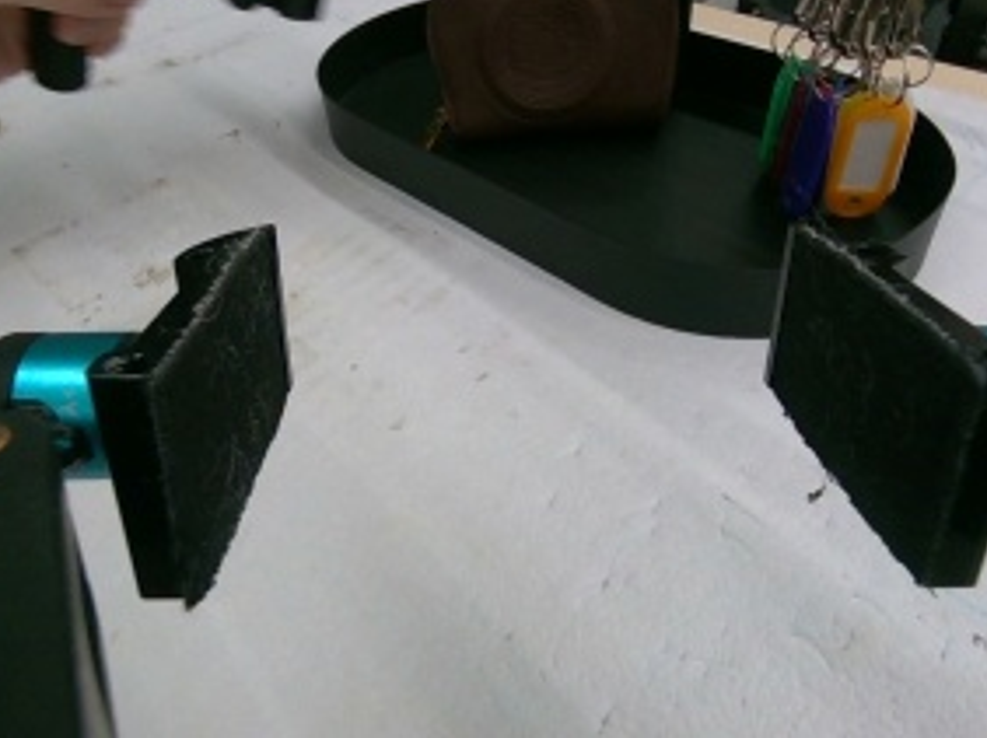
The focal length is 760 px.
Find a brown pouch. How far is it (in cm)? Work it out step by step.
Pixel: (554, 19)
Endpoints: (428, 40), (676, 21)
Size in the image = sqrt((676 - 428)**2 + (40 - 21)**2) = 249 px
Physical size ~ 10.7 cm
Depth = focal length * physical size / size in the image = 760 * 10.7 / 249 = 32.7 cm
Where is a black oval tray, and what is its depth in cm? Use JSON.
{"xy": [642, 211], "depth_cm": 31.1}
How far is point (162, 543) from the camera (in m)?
0.076
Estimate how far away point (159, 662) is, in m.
0.189
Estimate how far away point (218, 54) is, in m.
0.478
